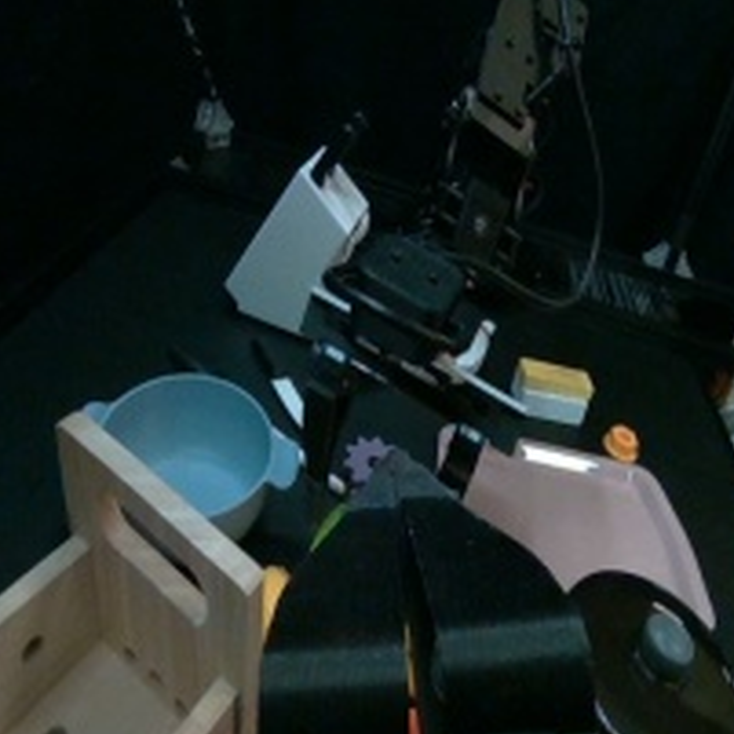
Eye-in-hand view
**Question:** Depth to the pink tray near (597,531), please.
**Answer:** Roughly 506 millimetres.

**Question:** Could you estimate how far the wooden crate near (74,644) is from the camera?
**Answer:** Roughly 324 millimetres.

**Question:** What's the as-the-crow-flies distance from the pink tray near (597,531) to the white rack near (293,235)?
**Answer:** Roughly 357 millimetres.

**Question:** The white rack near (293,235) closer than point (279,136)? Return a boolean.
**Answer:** True

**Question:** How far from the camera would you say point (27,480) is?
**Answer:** Roughly 439 millimetres.

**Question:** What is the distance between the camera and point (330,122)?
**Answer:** Roughly 935 millimetres.

